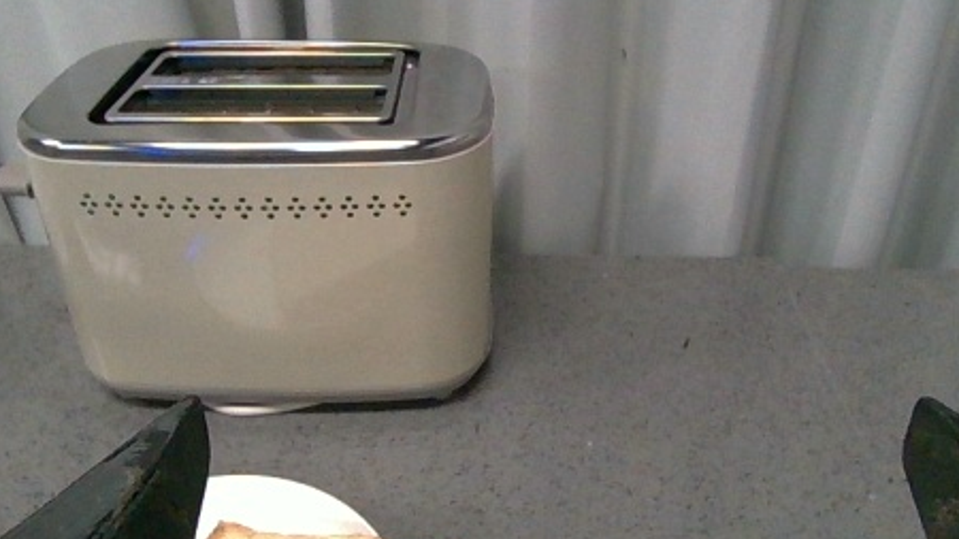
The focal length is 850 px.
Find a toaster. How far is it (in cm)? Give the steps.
Location: (267, 209)
Edges: (45, 226), (491, 226)
Apparent span = 491 - 45 = 446 px
Real span ≈ 23.5 cm
Depth = focal length * real span / apparent span = 850 * 23.5 / 446 = 44.8 cm
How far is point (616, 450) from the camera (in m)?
0.480
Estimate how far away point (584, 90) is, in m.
0.631
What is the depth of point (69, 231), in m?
0.439
